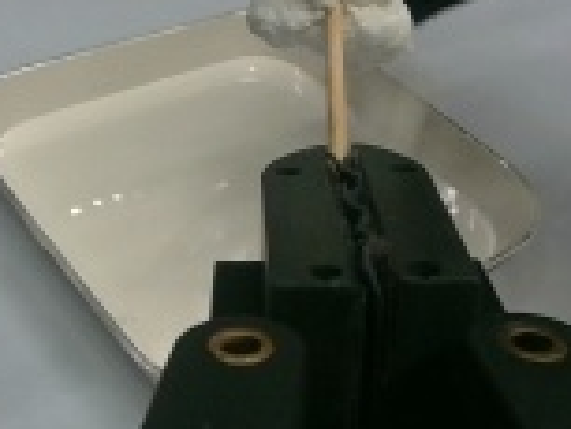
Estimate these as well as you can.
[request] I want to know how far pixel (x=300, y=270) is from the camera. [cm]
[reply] 8
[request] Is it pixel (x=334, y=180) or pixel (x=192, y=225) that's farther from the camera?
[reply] pixel (x=192, y=225)
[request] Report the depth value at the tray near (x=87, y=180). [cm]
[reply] 27
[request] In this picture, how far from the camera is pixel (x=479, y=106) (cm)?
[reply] 34
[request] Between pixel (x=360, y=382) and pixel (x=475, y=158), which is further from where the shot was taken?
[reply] pixel (x=475, y=158)
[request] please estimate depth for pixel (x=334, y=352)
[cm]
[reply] 8
